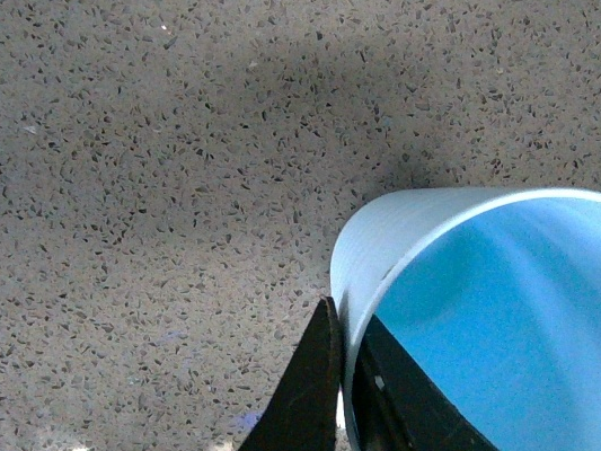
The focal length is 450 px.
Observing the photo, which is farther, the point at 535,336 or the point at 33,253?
the point at 33,253

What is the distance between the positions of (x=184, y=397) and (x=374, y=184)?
0.10 metres

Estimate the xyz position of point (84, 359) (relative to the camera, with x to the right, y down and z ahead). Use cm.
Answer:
(-7.8, 4.8, 16.1)

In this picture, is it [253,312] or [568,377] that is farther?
[253,312]

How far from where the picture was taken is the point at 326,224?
16.6 cm

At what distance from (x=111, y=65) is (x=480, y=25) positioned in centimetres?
13.6

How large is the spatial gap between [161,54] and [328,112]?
0.06m

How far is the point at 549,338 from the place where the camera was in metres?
0.13

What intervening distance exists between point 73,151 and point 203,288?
0.07m

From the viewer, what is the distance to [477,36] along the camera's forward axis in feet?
0.55

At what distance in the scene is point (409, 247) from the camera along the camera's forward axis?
0.08 meters

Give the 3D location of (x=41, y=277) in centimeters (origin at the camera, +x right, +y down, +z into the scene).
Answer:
(-9.2, 1.8, 15.7)

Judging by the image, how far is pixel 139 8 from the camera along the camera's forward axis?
0.512 ft

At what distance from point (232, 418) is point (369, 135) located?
0.383 ft

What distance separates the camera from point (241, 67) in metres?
0.16

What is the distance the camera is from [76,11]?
6.05 inches

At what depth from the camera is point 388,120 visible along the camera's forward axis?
0.544 ft

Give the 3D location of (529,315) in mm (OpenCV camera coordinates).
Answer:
(69, 27, 135)

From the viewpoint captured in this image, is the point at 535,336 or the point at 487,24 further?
the point at 487,24

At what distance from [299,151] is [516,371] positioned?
0.326ft

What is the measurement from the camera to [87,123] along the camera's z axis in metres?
0.16
